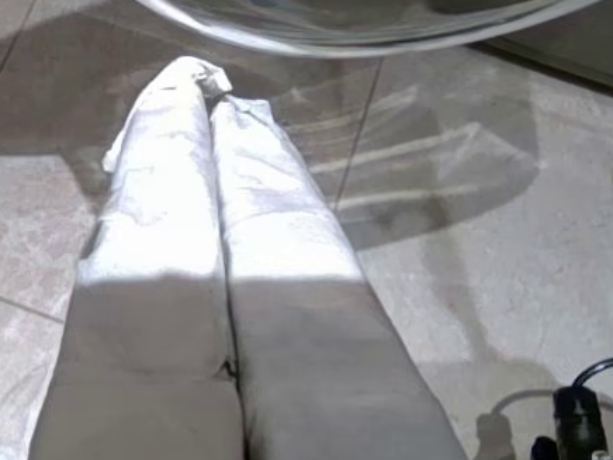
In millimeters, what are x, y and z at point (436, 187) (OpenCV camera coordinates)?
(113, -40, 869)

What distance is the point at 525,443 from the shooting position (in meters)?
0.809

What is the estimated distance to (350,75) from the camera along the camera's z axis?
2.927ft

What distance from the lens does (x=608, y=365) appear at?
83.6 centimetres

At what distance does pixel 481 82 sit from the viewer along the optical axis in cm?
91.3

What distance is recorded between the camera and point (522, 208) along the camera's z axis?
87.8cm

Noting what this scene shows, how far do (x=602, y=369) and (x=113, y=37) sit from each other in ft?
1.714

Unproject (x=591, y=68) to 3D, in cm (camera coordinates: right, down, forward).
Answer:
(25.4, -15.0, 89.3)

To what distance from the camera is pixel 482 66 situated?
91.9 centimetres

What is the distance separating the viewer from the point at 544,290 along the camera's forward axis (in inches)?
33.74

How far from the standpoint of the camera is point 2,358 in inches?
29.25

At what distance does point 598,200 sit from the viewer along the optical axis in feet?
2.933

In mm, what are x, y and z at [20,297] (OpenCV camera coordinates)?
(-245, 59, 763)
